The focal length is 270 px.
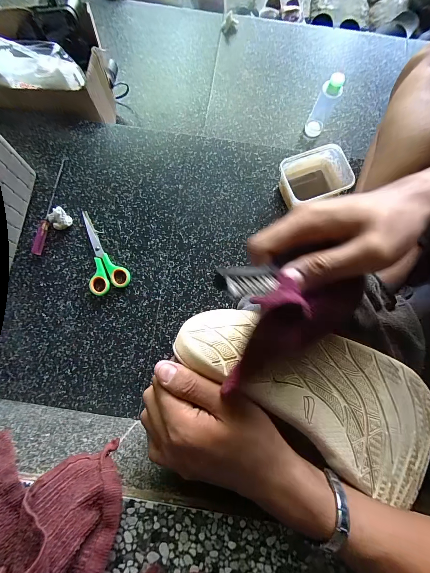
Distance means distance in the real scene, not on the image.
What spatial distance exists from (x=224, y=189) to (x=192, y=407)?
0.383 meters

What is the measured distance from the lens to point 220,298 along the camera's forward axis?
44.3cm

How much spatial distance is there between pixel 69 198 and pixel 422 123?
554mm

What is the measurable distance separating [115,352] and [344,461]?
0.339 meters

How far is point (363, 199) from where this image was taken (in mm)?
202

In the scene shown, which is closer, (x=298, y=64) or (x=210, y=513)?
(x=210, y=513)

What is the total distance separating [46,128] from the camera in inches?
19.60

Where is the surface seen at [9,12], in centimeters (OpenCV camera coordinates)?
(-37.6, -50.2, 48.8)

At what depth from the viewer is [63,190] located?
47.3cm

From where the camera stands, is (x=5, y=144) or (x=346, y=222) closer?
(x=346, y=222)

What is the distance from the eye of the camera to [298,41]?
2.323 feet

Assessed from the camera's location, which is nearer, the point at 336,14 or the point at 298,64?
the point at 298,64

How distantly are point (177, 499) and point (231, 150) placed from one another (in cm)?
51.3

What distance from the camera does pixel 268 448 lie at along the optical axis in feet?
0.655

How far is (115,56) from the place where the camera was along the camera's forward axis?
68.7 centimetres

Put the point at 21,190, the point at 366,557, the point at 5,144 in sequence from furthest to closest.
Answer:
the point at 21,190, the point at 5,144, the point at 366,557

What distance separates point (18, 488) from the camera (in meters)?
0.228

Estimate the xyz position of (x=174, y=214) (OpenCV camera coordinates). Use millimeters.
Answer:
(-72, -127, 469)

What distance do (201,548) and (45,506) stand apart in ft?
0.448

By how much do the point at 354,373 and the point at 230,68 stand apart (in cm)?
80.7

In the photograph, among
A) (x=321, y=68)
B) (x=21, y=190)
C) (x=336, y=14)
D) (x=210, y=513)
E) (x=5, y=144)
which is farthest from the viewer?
(x=336, y=14)

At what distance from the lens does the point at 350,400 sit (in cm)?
22.3

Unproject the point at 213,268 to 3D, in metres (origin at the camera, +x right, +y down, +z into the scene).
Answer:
(-0.002, -0.031, 0.454)
